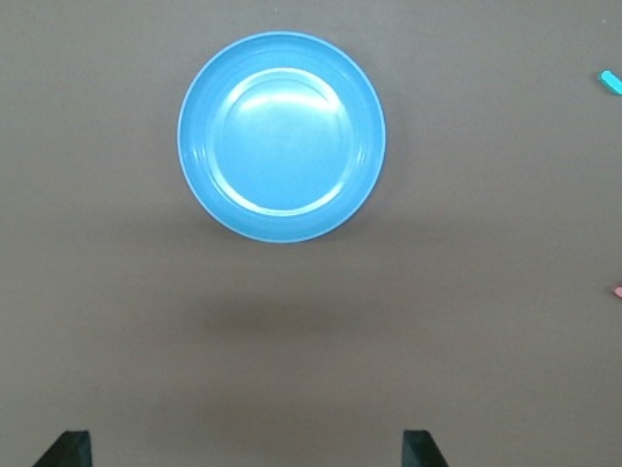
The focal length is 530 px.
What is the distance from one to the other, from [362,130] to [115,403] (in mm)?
399

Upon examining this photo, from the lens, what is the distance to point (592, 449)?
1.969 ft

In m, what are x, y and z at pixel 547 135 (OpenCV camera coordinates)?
(0.232, -0.096, 0.530)

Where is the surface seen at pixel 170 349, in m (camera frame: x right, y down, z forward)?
(-0.152, 0.125, 0.562)

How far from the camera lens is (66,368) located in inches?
22.19

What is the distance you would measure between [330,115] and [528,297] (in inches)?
11.08

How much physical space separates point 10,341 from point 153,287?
17.4 centimetres

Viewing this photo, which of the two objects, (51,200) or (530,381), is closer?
(51,200)

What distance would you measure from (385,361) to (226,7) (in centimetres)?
39.4

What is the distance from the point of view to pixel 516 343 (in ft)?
1.88

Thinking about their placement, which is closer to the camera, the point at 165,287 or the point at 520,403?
the point at 165,287

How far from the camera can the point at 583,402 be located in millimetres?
588

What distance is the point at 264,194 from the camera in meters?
0.53

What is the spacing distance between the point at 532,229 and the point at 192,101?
363mm

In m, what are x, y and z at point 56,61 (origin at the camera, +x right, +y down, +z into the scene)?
(-0.249, -0.168, 0.503)

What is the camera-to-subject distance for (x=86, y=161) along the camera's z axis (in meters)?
0.52

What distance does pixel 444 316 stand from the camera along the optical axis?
0.56 metres

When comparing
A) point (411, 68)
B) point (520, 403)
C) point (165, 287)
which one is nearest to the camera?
point (411, 68)

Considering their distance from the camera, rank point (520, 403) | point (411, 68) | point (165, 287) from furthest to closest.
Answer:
point (520, 403)
point (165, 287)
point (411, 68)

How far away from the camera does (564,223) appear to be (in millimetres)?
549

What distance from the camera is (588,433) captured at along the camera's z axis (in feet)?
1.96

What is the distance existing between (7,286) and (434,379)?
1.546ft
